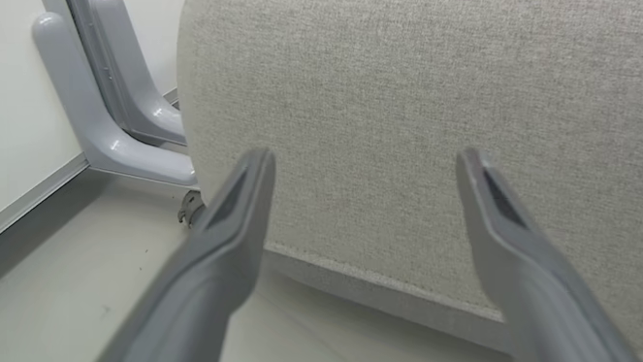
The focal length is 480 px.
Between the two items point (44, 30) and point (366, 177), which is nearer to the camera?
point (366, 177)

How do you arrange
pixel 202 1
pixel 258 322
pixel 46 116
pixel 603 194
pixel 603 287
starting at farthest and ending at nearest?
1. pixel 46 116
2. pixel 258 322
3. pixel 202 1
4. pixel 603 287
5. pixel 603 194

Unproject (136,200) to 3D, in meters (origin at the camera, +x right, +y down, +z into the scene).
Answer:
(-0.232, 0.022, 0.635)

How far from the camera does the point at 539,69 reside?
0.694ft

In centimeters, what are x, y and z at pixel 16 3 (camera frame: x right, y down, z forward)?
(-29.8, -17.4, 47.6)

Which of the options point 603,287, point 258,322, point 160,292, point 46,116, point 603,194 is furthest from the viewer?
point 46,116

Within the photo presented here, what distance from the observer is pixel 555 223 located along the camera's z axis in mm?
247

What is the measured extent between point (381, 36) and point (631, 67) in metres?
0.122

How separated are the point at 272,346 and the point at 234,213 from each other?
1.306 feet

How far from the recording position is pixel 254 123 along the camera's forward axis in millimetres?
315

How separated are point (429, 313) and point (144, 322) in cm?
32.1

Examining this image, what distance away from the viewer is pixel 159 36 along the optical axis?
0.654 m

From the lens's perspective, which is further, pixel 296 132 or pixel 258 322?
pixel 258 322

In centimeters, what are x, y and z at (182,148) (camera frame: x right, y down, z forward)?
(-17.7, -4.5, 63.6)

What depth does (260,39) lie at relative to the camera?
0.283 m

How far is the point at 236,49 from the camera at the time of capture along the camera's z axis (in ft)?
0.973

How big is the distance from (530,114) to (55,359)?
0.467 m

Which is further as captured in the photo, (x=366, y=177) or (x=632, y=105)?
(x=366, y=177)

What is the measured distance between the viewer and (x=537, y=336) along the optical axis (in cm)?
6.6

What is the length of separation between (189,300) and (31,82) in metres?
0.536

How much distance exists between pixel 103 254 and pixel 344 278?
327 millimetres

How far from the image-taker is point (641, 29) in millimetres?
188

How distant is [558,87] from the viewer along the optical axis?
8.29 inches
